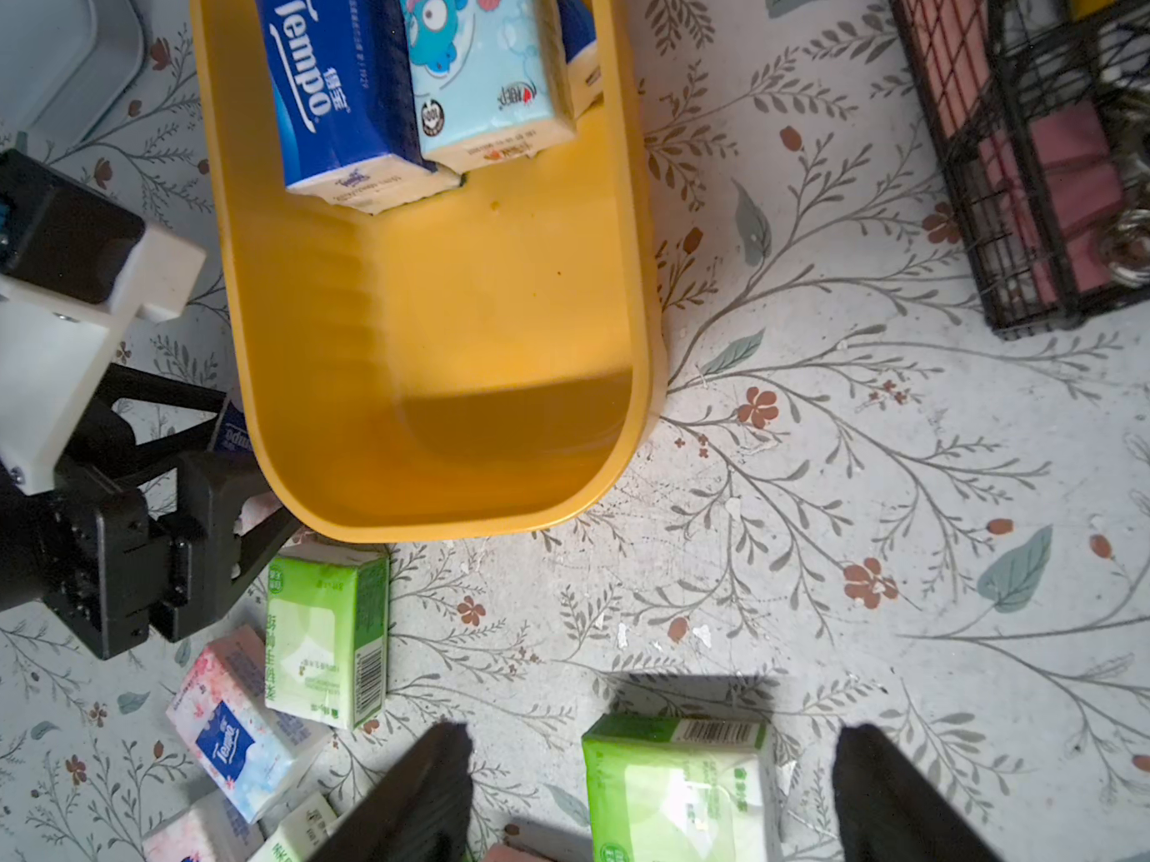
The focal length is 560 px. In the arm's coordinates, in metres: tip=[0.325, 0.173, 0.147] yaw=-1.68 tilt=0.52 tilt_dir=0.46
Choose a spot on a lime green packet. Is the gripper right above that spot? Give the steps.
Lime green packet: pixel (680, 778)
Spot straight below the gripper: (765, 555)
Offset right in the picture ≈ -0.028 m
Offset up in the picture ≈ -0.076 m
Picture right, in the arm's axes = (cos(yaw), sin(yaw)) = (cos(-1.68), sin(-1.68)) = (-0.109, -0.994)
Picture up, in the arm's axes = (-sin(yaw), cos(yaw)) = (0.994, -0.109)
Move = offset right * picture right + offset up * picture up = -0.028 * (-0.109, -0.994) + (-0.076) * (0.994, -0.109) = (-0.072, 0.036) m
New position = tip + move = (0.325, 0.173) + (-0.072, 0.036) = (0.253, 0.209) m
Length of the move = sqrt((-0.072)^2 + 0.036^2) = 0.080 m
Lined up (within 0.02 m)? 0.080 >= 0.02, so no
